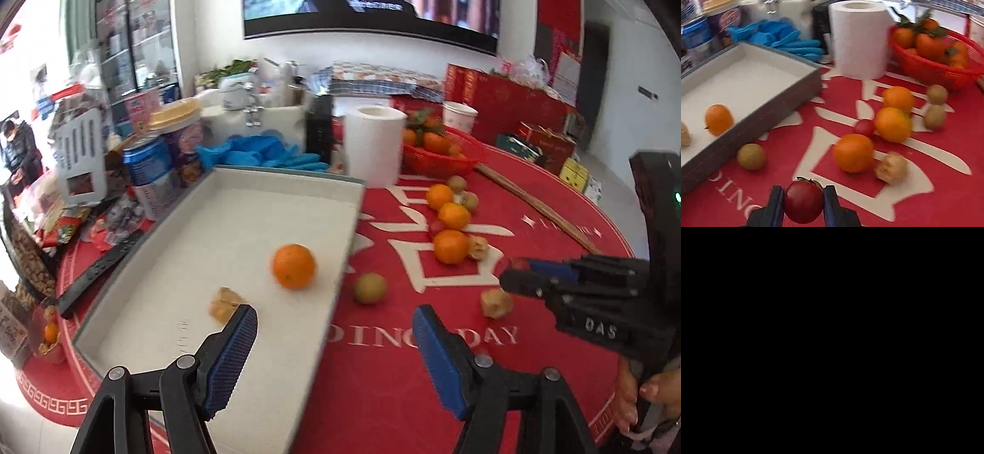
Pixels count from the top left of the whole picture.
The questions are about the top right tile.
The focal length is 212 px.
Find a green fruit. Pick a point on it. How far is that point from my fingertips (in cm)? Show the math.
Where the fingertips would meet: pixel (805, 195), depth ≈ 12.9 cm
Green fruit: pixel (751, 156), depth ≈ 18.8 cm
Forward = object depth − fingertip depth = 18.8 − 12.9 = 5.9 cm
Right of the fingertips ≈ -4.9 cm
Down from the fingertips ≈ -1.9 cm
Distance = √(forward² + right² + down²) = √(5.9² + (-4.9)² + (-1.9)²) = 7.9 cm
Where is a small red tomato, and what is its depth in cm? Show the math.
Position in the image: (804, 202)
Edges: (804, 177), (804, 224)
Size in the image = 224 − 177 = 47 px
Real size ≈ 2.5 cm
Depth = focal length × real size / size in the image = 212 × 2.5 / 47 = 11.3 cm
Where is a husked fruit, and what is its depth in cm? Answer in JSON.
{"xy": [891, 168], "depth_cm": 15.7}
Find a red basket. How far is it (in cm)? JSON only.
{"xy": [970, 73], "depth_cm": 18.4}
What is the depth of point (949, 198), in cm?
14.8
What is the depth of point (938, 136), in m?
0.193
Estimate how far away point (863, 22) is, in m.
0.219
